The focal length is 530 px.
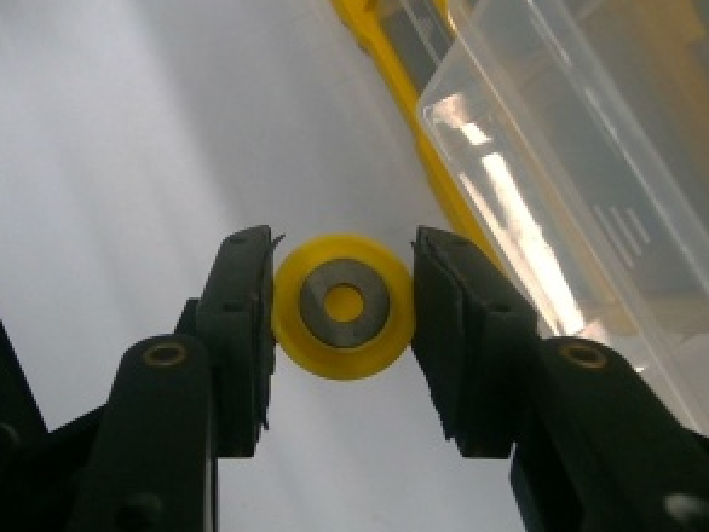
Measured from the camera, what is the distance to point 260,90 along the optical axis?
0.388 meters

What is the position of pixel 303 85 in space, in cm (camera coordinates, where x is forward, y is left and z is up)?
(39.4, 3.9, 13.7)

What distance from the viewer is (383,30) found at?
37.9 cm

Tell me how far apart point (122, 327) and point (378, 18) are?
284mm

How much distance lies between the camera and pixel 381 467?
14.74 inches

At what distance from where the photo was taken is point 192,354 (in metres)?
0.071

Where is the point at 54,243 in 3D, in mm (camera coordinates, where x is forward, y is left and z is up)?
(345, 208, 16)

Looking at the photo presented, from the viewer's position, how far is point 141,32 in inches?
14.74

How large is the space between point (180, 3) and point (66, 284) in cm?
22.5

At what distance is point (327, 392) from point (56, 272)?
8.13 inches

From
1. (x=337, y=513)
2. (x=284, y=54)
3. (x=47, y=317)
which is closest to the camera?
(x=47, y=317)

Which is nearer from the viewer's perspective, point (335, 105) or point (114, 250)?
point (114, 250)

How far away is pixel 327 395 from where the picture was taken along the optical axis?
373 millimetres

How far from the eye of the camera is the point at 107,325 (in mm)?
347

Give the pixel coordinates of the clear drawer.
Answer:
(635, 175)

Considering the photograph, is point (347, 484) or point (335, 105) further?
point (335, 105)

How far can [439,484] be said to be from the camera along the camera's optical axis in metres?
0.381

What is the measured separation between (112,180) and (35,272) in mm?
83
